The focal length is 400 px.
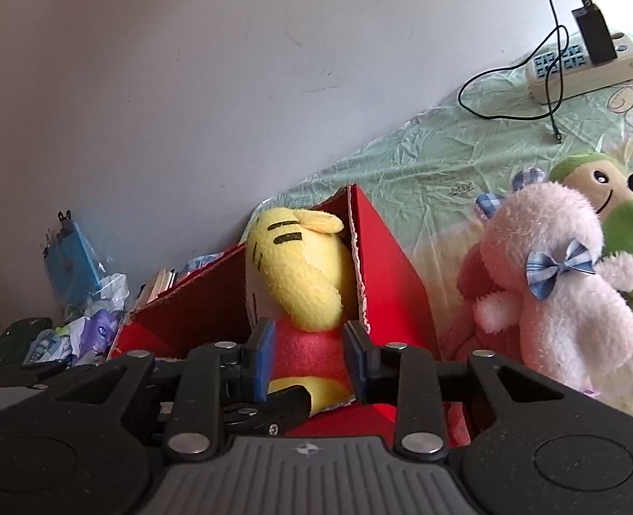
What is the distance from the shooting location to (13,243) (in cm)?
98.6

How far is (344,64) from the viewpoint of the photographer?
589mm

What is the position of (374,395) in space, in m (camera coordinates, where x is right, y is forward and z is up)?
(0.015, 0.100, -0.037)

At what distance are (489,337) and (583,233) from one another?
9.1cm

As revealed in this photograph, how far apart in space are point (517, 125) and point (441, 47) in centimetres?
21.1

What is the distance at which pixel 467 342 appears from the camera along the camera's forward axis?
0.253 meters

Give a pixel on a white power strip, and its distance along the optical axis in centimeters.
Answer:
(586, 68), 35.6 centimeters

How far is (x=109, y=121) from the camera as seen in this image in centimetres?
69.7

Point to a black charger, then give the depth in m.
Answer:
(594, 28), 0.314 m

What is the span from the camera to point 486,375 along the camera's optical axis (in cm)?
7.9

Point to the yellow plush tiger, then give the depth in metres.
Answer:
[298,279], 0.208 metres

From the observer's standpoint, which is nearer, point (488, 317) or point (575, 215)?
point (575, 215)

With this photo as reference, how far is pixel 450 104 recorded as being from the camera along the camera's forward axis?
1.898 ft

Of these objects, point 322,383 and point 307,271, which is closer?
point 322,383

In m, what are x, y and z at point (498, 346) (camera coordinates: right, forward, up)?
(0.115, 0.231, -0.058)

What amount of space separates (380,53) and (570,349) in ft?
1.786

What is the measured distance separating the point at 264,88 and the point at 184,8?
20.2 cm

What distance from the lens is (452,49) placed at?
547mm

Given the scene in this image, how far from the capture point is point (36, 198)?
85.2 centimetres

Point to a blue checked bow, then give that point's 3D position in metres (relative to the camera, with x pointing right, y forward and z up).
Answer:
(543, 275), at (0.120, 0.187, -0.011)

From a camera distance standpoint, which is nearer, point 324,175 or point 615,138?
point 615,138
